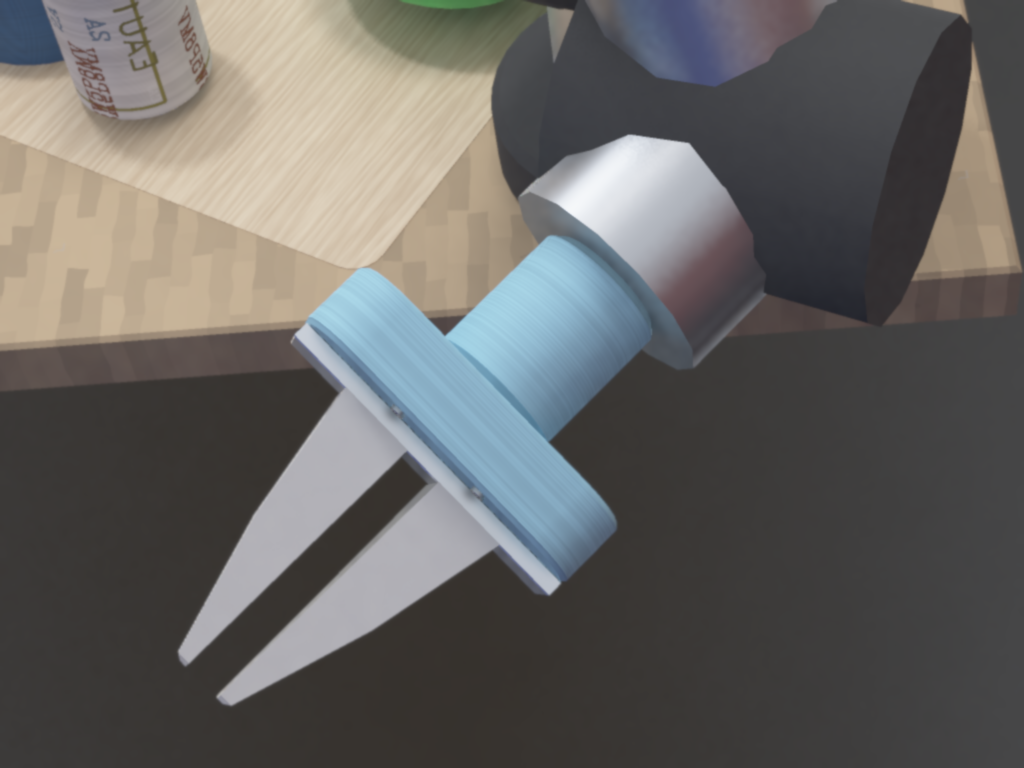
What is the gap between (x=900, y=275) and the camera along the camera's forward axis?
656 mm

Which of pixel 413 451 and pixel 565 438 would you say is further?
pixel 565 438

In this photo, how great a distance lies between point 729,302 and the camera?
626 millimetres

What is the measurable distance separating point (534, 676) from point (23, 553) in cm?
41.9

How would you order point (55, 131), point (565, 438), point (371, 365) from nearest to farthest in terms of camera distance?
point (371, 365) → point (55, 131) → point (565, 438)

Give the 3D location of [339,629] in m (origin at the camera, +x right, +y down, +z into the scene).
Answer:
(-0.051, 0.073, 0.615)

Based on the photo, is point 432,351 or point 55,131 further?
point 55,131

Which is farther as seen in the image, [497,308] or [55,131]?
[55,131]

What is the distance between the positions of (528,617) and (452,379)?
0.922m

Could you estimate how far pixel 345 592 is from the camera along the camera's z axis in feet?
2.017

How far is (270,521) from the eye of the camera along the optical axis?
61.3 centimetres

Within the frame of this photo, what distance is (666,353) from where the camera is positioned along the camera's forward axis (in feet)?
2.142

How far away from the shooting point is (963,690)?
4.717 feet

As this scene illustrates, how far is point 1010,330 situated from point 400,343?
1.108 meters

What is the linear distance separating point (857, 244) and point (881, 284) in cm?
3.4

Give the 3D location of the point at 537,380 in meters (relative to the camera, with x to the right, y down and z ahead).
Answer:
(0.008, -0.001, 0.616)

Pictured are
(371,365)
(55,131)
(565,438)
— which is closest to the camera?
(371,365)

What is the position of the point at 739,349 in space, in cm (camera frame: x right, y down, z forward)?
(18.2, -2.8, 164.5)

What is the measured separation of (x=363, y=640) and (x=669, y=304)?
3.087 feet

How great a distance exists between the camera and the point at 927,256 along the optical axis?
79.9 cm

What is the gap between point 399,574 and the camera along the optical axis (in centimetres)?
61.5

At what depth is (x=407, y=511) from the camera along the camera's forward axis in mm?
619

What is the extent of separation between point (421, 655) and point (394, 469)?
17.1 centimetres
